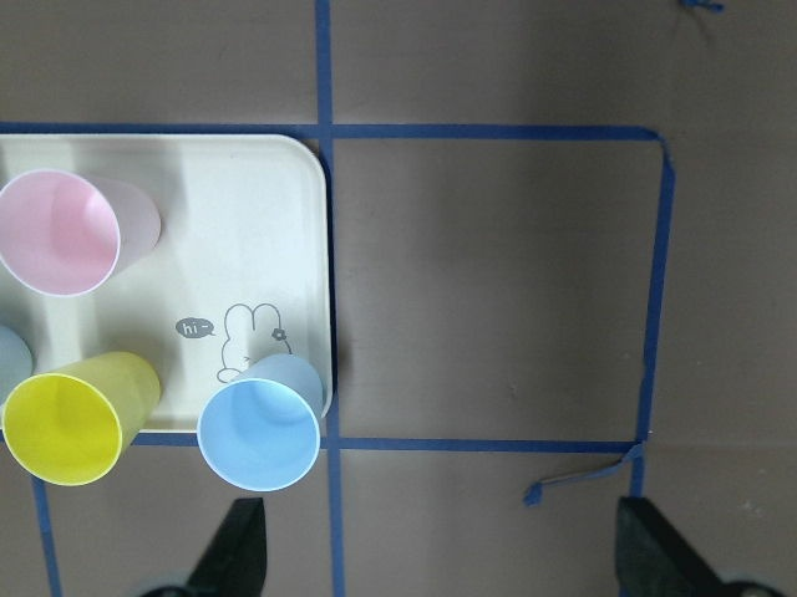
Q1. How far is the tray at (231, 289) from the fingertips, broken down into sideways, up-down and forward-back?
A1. Travel 0.140 metres left, 0.036 metres up and 0.269 metres forward.

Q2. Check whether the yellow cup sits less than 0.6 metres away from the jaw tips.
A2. yes

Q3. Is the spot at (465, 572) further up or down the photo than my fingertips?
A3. The spot at (465, 572) is further down in the photo.

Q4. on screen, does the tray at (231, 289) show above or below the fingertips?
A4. The tray at (231, 289) appears above the fingertips in the photo.

